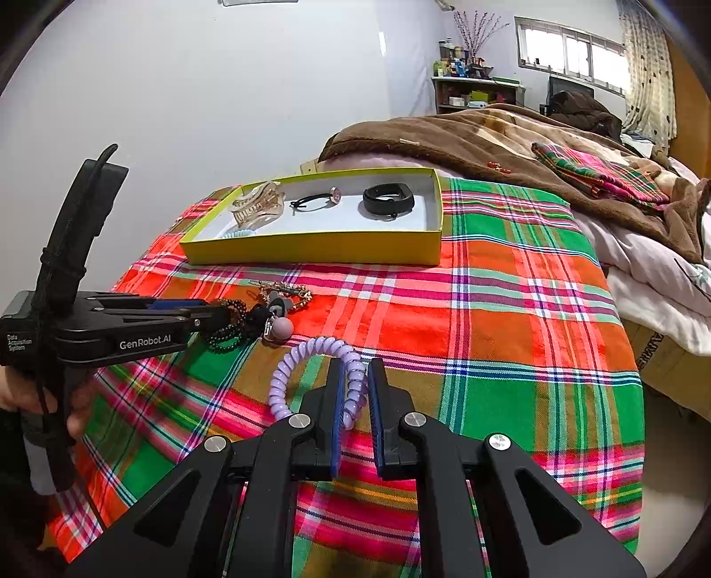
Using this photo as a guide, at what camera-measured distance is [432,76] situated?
161.1 centimetres

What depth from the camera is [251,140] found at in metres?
0.922

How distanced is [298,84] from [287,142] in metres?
0.300

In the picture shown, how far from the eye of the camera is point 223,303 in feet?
0.671

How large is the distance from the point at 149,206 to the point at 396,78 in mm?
1636

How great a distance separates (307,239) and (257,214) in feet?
0.391

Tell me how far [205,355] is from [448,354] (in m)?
0.170

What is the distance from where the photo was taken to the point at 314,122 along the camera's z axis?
1107mm

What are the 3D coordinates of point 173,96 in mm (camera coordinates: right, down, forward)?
(-616, -695, 590)

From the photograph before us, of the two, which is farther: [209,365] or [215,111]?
[215,111]

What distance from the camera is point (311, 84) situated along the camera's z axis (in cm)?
98.1

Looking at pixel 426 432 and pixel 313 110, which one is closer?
pixel 426 432

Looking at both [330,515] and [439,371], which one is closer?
[330,515]

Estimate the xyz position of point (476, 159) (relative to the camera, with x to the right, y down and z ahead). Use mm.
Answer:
(251, -282, 466)

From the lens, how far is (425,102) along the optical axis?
5.547 feet

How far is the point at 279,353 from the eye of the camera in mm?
175

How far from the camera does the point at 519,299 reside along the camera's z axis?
174 mm

